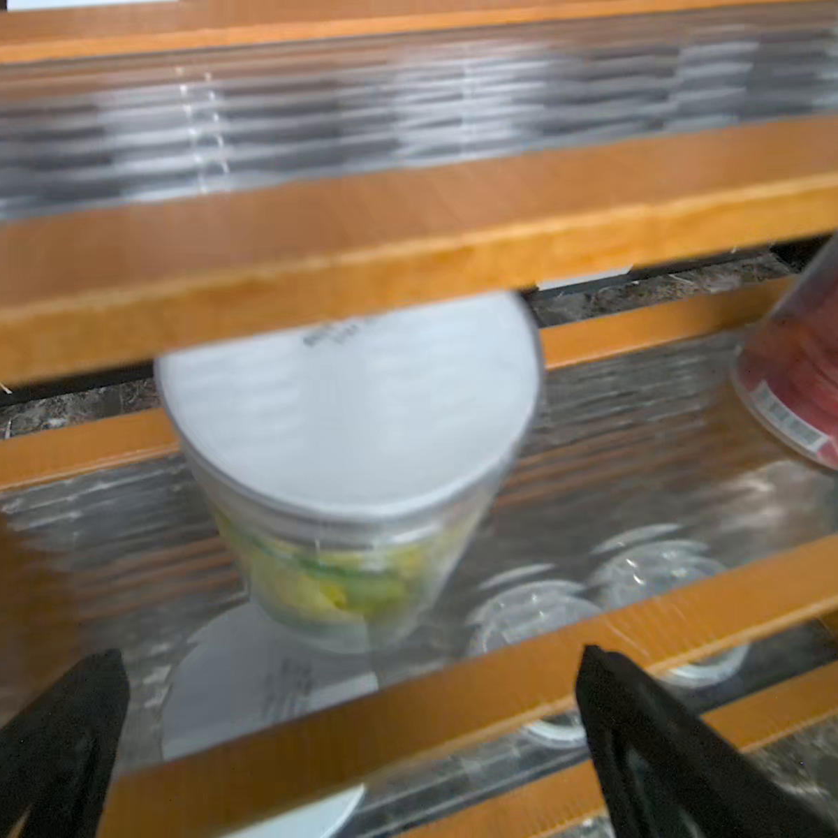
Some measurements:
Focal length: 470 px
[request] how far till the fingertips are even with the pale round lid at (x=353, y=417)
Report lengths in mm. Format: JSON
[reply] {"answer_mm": 17}
